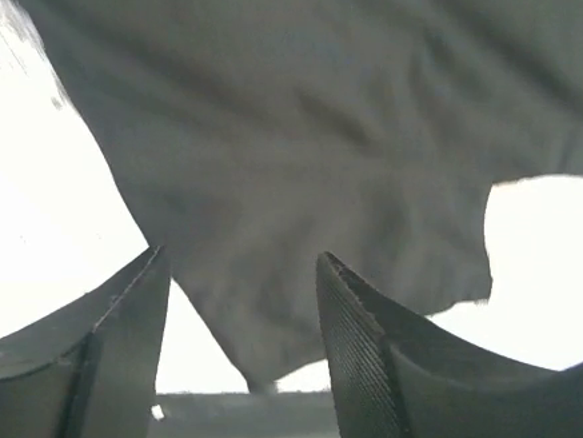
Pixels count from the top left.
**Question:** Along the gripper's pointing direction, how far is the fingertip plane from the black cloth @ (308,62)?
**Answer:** approx. 3.3 inches

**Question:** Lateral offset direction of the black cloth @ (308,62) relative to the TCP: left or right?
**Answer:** right

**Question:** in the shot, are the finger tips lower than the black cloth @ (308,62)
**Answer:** yes

